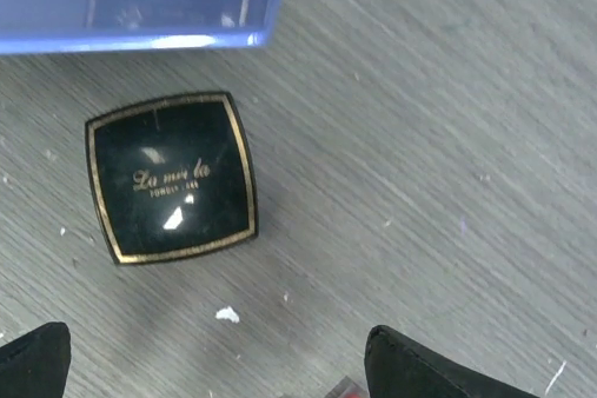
Operator: What's the straight-line gap from fingertip to the black compact @ [168, 156]? Use cm. Digits only.
Robot: 9.0
